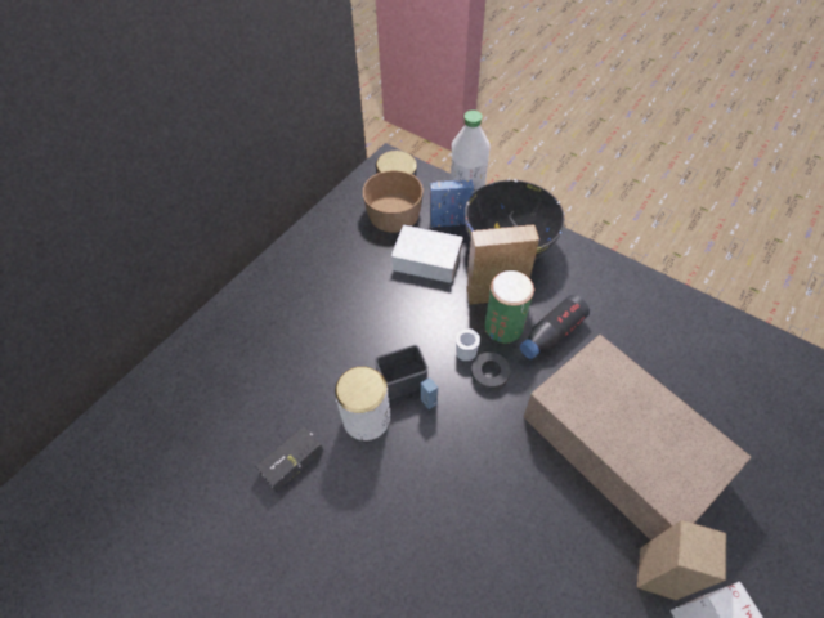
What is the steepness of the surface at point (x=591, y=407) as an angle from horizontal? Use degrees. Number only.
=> 0
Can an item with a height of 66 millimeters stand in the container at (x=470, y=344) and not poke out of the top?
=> nope
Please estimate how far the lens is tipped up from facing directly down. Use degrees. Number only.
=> 34
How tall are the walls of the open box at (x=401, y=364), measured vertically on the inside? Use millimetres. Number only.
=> 50
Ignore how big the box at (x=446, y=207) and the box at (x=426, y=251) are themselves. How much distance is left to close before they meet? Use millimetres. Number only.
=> 47
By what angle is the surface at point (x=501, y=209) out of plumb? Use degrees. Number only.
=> 36
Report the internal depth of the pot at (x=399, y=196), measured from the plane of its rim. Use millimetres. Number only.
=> 56
